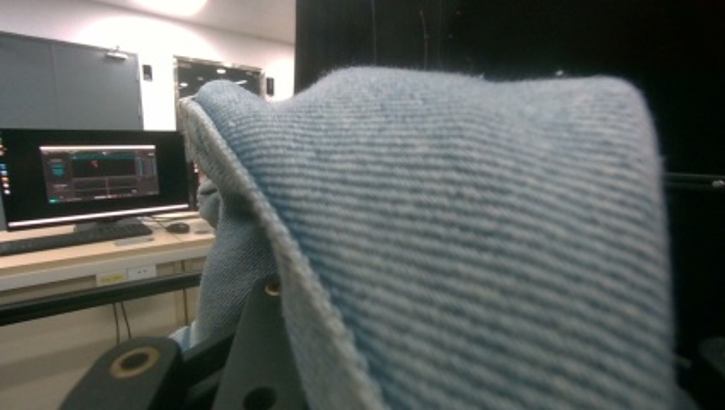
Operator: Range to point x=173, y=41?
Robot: Approx. 3.85 m.
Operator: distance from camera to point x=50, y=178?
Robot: Approx. 1.30 m.
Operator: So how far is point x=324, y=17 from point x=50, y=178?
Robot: Approx. 1.21 m.
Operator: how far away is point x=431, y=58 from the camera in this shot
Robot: Approx. 1.37 m.
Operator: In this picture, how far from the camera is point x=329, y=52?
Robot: Approx. 1.58 m.
